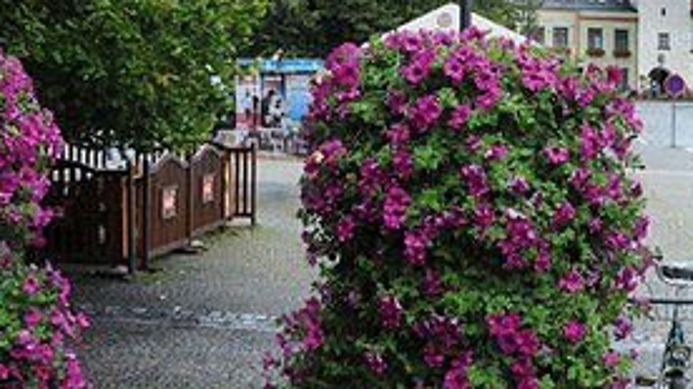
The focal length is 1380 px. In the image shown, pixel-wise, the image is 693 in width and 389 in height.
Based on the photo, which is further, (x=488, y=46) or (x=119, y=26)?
(x=119, y=26)

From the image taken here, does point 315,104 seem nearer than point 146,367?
Yes

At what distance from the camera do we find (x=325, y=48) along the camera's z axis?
31597 millimetres

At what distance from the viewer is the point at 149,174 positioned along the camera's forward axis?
538 inches

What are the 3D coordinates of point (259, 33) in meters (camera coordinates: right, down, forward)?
(-1.88, -3.51, 30.45)

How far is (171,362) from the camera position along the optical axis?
30.0ft

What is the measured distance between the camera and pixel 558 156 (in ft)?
12.6

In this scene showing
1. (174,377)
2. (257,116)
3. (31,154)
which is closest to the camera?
(31,154)

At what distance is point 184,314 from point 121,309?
55 cm

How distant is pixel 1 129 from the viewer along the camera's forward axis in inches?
193

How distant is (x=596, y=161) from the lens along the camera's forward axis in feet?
13.0

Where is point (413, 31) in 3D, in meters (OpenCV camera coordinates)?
(0.21, -0.50, 4.26)

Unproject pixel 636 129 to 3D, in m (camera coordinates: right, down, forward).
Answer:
(0.88, -0.20, 4.15)

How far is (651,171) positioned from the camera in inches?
1258

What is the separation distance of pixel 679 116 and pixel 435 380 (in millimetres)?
71902

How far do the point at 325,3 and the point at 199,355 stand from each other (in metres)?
22.8

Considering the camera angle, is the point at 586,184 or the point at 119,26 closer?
the point at 586,184

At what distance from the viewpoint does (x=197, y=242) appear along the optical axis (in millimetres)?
15886

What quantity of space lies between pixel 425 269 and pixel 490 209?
26cm

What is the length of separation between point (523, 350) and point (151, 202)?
10.4m

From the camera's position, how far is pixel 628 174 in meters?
4.08

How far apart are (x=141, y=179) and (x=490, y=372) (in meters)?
10.0

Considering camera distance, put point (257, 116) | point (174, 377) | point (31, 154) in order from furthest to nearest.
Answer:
point (257, 116) → point (174, 377) → point (31, 154)
